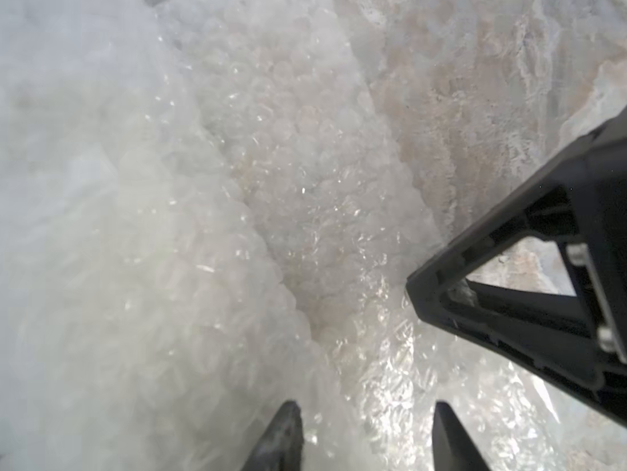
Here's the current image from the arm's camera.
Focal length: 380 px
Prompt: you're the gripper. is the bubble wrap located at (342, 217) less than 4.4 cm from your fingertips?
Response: No.

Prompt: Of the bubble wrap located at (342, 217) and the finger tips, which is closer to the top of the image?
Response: The bubble wrap located at (342, 217).

